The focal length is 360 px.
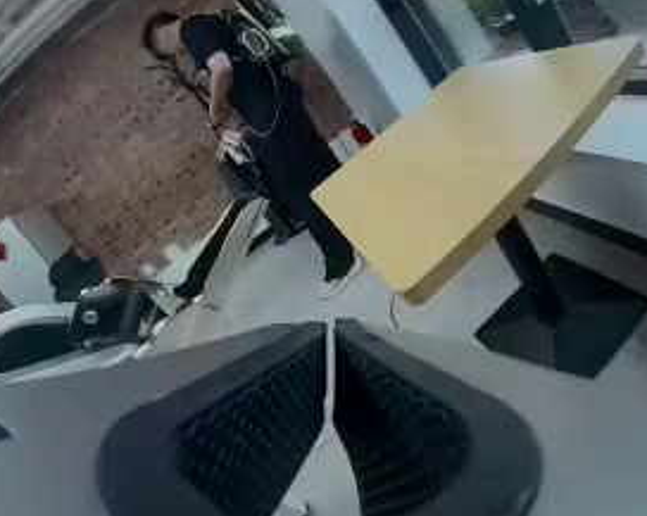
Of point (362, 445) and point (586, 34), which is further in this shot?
point (586, 34)

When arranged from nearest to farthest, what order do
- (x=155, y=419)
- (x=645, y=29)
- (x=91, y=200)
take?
(x=155, y=419) < (x=645, y=29) < (x=91, y=200)

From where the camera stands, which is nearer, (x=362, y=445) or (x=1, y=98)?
(x=362, y=445)

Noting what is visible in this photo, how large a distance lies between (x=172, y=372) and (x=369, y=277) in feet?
5.626

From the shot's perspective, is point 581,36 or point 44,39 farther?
point 44,39

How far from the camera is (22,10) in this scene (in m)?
1.728

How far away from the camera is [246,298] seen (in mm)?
2567

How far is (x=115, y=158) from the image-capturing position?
2667 mm

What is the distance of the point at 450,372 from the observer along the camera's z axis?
0.269 ft

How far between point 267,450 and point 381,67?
166.4 cm

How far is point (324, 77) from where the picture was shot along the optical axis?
2450 mm

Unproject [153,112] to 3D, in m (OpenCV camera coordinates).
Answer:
(-1.358, -1.070, 2.512)

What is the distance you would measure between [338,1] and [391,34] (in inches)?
11.31

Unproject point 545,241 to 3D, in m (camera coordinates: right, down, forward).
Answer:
(0.630, -0.017, 0.949)

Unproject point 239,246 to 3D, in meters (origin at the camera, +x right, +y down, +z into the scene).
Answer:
(-0.048, -0.006, 0.207)

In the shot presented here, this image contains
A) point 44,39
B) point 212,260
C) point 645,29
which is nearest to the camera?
point 212,260

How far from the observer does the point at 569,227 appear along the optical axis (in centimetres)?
91.0

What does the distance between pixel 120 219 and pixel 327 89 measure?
2.105 metres

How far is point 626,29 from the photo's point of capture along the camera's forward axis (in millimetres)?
567

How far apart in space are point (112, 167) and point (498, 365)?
3.255 meters

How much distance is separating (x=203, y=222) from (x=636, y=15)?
3.048 metres

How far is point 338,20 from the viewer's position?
1344 mm

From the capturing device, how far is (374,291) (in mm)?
1689
